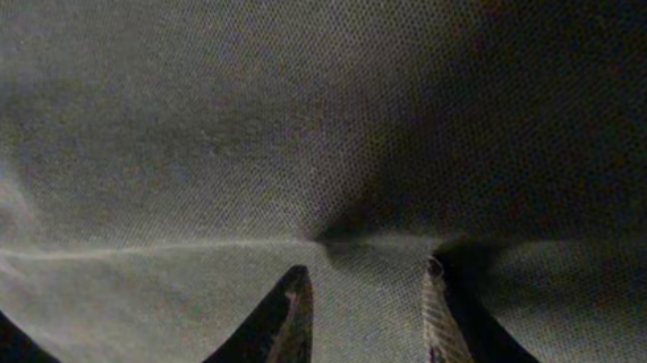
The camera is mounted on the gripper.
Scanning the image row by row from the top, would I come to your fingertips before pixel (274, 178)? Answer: no
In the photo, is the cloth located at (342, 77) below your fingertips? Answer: no
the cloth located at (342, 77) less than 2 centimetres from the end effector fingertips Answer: no
